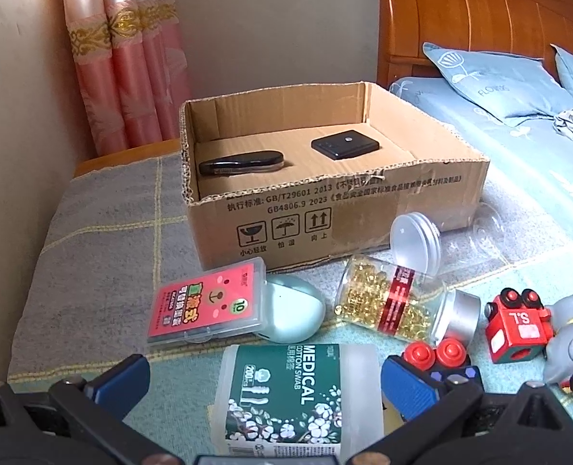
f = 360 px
the spot at [370, 421] compared to the spot at [391, 398], nearer	The spot at [391, 398].
the spot at [410, 450] distance from lens	5.9cm.
the spot at [22, 407] distance from lens	6.3cm.
straight-line distance the spot at [410, 450] to the spot at [33, 260]	40.7cm.
